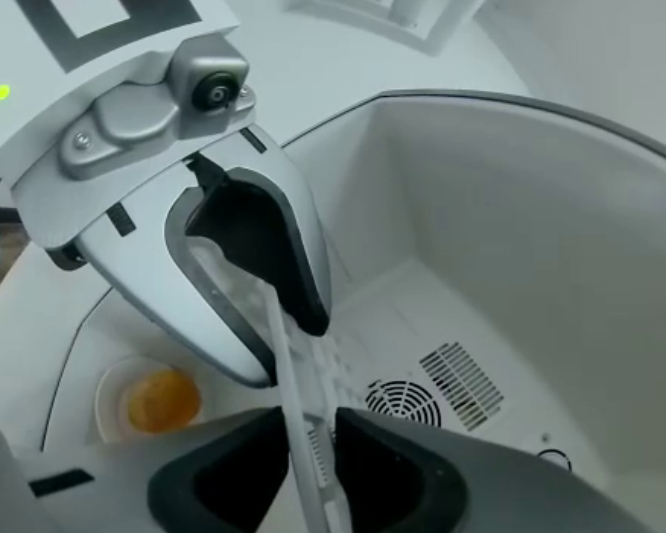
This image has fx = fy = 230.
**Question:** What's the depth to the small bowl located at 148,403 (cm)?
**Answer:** approx. 16.3 centimetres

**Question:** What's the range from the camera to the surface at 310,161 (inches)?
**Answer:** approx. 8.3 inches

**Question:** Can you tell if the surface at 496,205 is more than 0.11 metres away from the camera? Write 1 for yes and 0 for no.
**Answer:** 1

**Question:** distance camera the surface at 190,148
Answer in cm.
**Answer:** approx. 9.3 centimetres

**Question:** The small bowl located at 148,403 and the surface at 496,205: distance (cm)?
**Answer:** approx. 35.0 centimetres

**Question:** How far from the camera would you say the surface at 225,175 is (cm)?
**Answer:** approx. 10.5 centimetres

